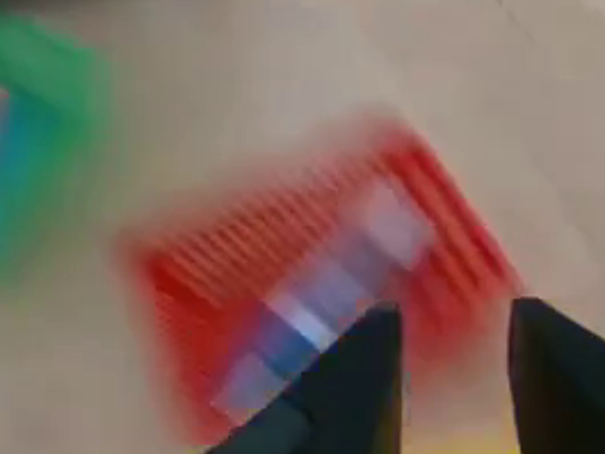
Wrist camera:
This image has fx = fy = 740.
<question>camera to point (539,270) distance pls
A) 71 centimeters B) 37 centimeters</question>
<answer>B)</answer>
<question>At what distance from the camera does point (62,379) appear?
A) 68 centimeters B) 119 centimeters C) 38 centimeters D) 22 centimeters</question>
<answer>C)</answer>
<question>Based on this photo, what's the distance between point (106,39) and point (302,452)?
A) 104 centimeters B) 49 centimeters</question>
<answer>B)</answer>
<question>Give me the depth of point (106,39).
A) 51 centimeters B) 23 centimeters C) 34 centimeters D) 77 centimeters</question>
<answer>A)</answer>
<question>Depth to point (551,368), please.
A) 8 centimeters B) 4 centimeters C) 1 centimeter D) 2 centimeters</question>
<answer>A)</answer>
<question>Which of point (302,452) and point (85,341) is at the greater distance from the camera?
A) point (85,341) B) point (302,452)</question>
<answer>A)</answer>
